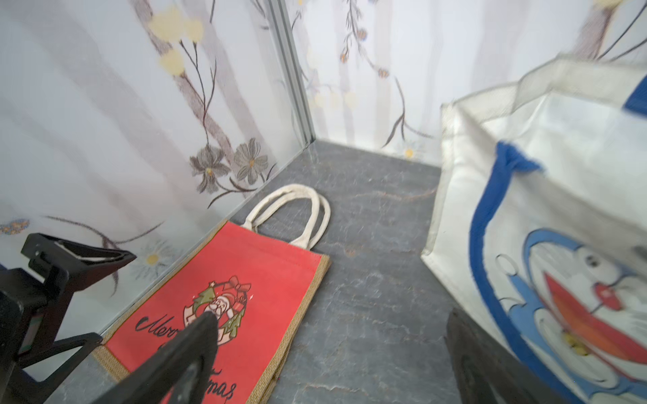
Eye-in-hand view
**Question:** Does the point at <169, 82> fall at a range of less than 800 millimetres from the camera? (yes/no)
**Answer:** Yes.

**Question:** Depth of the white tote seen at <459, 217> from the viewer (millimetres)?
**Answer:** Approximately 270 millimetres.

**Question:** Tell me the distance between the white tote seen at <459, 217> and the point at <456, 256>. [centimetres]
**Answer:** Approximately 6.8 centimetres.

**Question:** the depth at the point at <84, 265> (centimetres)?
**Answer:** Approximately 21.7 centimetres.

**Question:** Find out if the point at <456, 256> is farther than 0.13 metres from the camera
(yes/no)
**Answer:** Yes.

